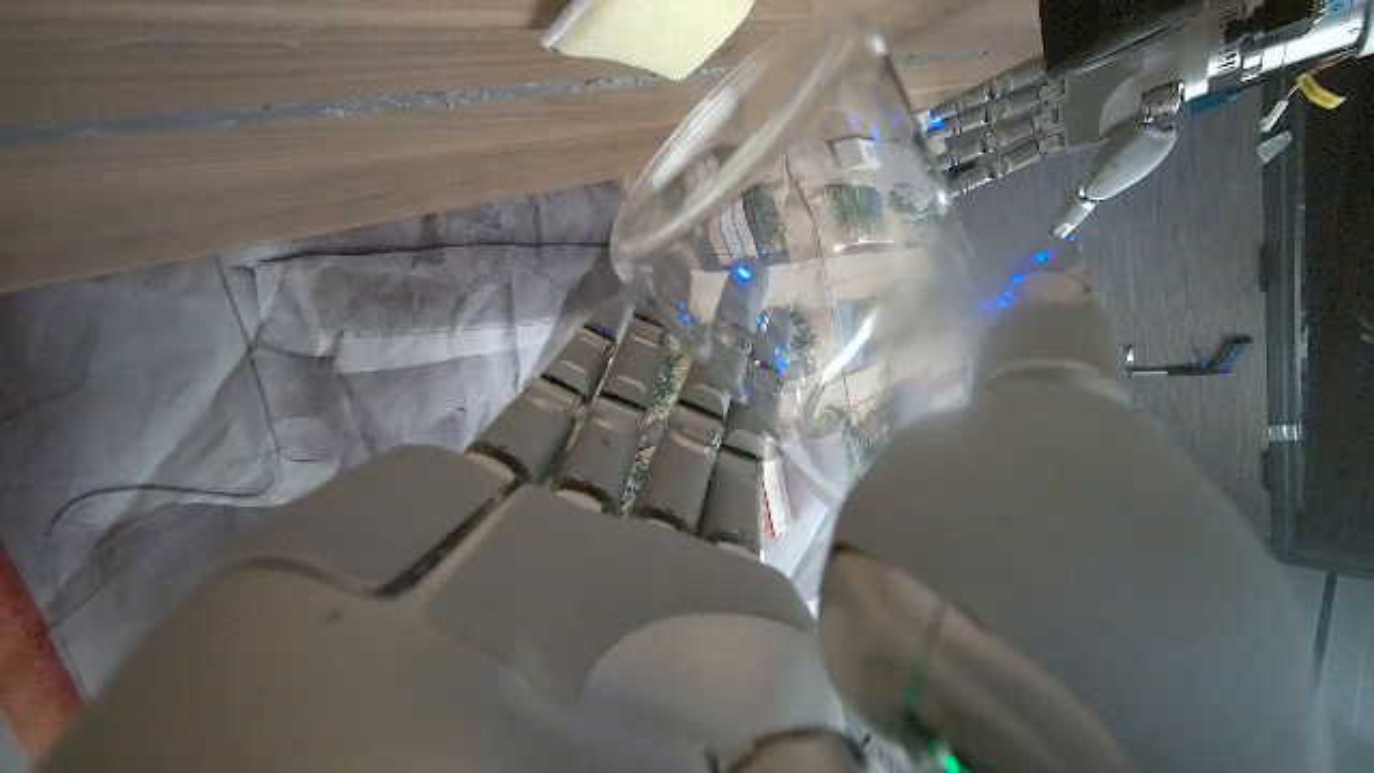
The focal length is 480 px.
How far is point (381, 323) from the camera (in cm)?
51.2
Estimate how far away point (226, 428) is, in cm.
45.0
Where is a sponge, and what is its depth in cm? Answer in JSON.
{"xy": [660, 35], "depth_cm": 27.4}
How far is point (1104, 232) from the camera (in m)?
1.706
